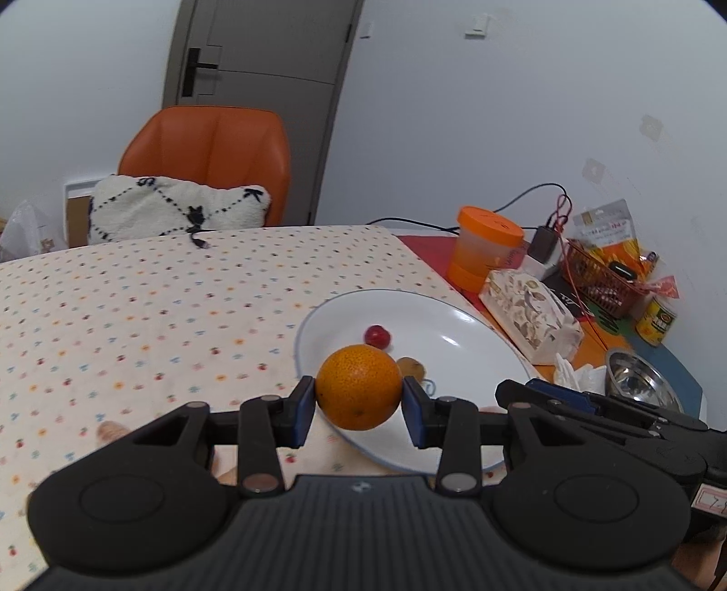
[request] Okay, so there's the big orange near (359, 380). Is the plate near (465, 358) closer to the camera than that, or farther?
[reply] farther
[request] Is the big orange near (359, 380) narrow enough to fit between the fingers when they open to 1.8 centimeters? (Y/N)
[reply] N
